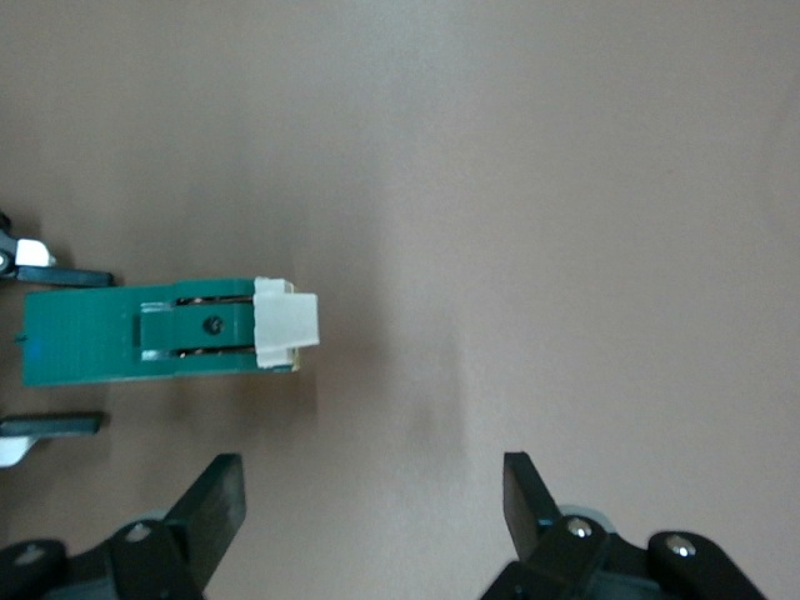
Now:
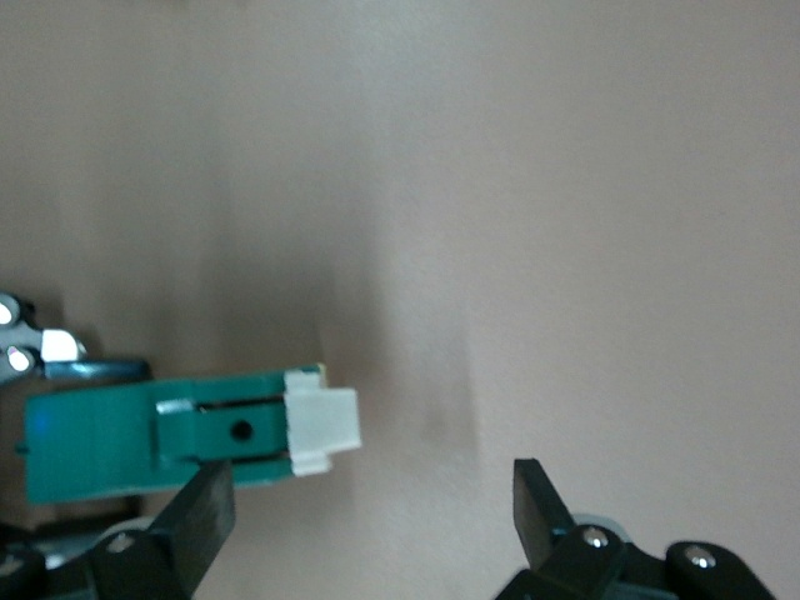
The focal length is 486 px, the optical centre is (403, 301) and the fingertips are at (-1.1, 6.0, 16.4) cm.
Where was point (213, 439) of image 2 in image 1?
[188, 332]
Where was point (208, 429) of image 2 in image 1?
[184, 323]
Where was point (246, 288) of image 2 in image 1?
[229, 216]
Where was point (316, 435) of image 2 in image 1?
[279, 332]
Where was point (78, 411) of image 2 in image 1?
[70, 308]
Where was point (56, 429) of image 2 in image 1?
[50, 323]
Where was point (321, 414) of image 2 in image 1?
[285, 314]
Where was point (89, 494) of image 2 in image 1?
[77, 381]
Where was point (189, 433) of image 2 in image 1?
[168, 328]
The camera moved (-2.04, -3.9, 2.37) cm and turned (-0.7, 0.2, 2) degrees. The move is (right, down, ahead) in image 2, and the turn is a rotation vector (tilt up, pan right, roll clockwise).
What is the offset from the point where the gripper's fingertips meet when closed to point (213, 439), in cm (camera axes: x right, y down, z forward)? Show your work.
Match in image 1: (188, 332)
Lens distortion: small
With the camera's turn undone = (188, 332) rotated by (0.7, -0.2, -2) degrees = (187, 334)
Shift in y = 334 - 439 = -105 px
Pixels from centre = 334 - 301 = 33 px
Depth = (focal length × move down - pixels from centre × move ahead) / shift = (486 × (-3.9) - 33 × 2.37) / (-105) = (-1895.4 - 78.21) / (-105) = -1973.61 / (-105) = 18.8 cm
Right of the camera = (x - centre x) × depth / focal length = (213 - 403) × 18.8 / 486 = -7.3 cm
Down from the camera = (y - centre y) × depth / focal length = (439 - 301) × 18.8 / 486 = 5.3 cm
From the fingertips = (right, down, depth) - fingertips = (-7.3, 5.3, 18.8) - (-1.1, 6.0, 16.4) = (-6.2, -0.7, 2.4) cm
Would the fingertips close on that exact spot? no
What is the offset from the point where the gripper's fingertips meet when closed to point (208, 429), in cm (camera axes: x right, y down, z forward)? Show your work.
Match in image 1: (184, 323)
Lens distortion: small
With the camera's turn undone = (184, 323) rotated by (0.7, -0.2, -2) degrees = (183, 325)
Shift in y = 325 - 429 = -104 px
Pixels from centre = 325 - 301 = 24 px
Depth = (focal length × move down - pixels from centre × move ahead) / shift = (486 × (-3.9) - 24 × 2.37) / (-104) = (-1895.4 - 56.88) / (-104) = -1952.28 / (-104) = 18.8 cm
Right of the camera = (x - centre x) × depth / focal length = (208 - 403) × 18.8 / 486 = -7.5 cm
Down from the camera = (y - centre y) × depth / focal length = (429 - 301) × 18.8 / 486 = 5.0 cm
From the fingertips = (right, down, depth) - fingertips = (-7.5, 5.0, 18.8) - (-1.1, 6.0, 16.4) = (-6.4, -1.0, 2.4) cm
Would the fingertips close on that exact spot? no
